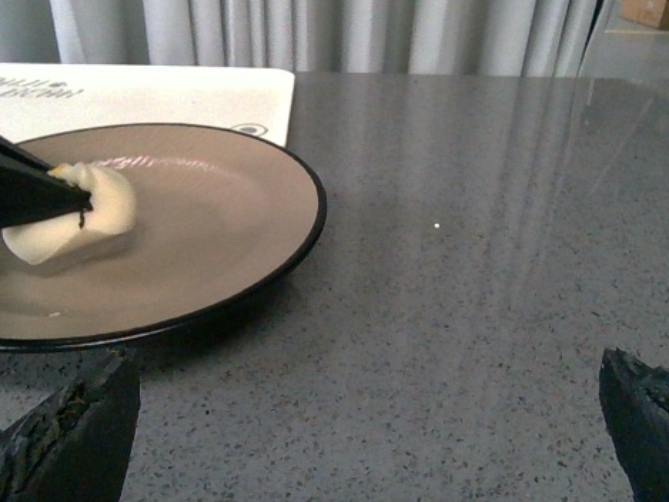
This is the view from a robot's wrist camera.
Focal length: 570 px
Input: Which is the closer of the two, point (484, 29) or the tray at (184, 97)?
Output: tray at (184, 97)
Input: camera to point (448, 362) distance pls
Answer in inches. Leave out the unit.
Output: 10.6
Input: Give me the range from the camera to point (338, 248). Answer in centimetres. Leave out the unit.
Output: 35.4
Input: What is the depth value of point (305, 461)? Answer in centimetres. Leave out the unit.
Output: 21.8
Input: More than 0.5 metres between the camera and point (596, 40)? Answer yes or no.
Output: yes
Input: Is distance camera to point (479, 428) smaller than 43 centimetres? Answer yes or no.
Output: yes
